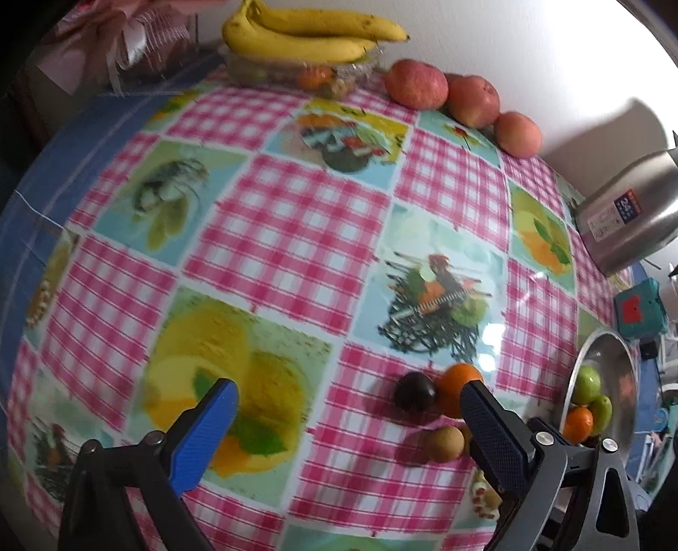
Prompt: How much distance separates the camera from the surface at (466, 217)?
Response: That's 223 mm.

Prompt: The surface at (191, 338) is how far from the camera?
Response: It's roughly 151 mm from the lens.

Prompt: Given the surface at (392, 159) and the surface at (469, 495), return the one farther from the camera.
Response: The surface at (392, 159), by depth.

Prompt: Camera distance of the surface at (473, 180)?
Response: Somewhere near 245 mm.

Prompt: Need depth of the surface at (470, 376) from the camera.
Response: Roughly 139 mm from the viewpoint.

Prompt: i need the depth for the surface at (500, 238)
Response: It's about 224 mm away.

